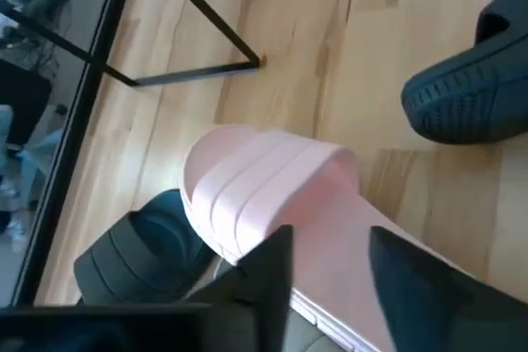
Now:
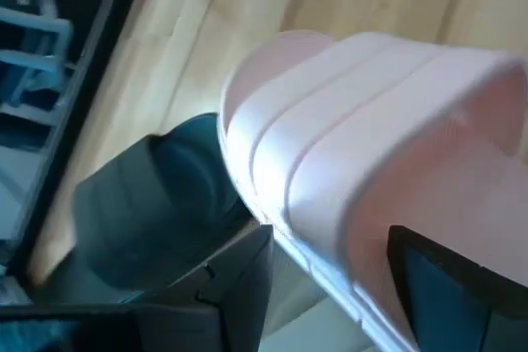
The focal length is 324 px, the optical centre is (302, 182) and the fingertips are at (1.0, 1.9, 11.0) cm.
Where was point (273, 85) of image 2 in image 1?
[221, 165]
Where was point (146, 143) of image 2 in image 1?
[128, 218]
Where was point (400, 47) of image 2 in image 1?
[290, 140]
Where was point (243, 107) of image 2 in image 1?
[201, 181]
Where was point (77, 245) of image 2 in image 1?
[81, 301]
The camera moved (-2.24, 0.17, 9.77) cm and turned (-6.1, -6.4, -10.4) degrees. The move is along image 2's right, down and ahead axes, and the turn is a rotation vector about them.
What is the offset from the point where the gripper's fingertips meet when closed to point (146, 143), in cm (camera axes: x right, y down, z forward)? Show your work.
Match in image 1: (128, 218)
Lens distortion: small, but the point shifts too little to triangulate reliably
Estimated depth ≈ 21.8 cm
Right of the camera = (x − centre x) × depth / focal length = (146 − 302) × 21.8 / 324 = -10.5 cm
Down from the camera = (y − centre y) × depth / focal length = (143 − 182) × 21.8 / 324 = -2.6 cm
From the fingertips = (right, down, depth) − fingertips = (-10.5, -2.6, 21.8) − (1.0, 1.9, 11.0) = (-11.5, -4.5, 10.8) cm
Would closing now pinch that exact spot? no
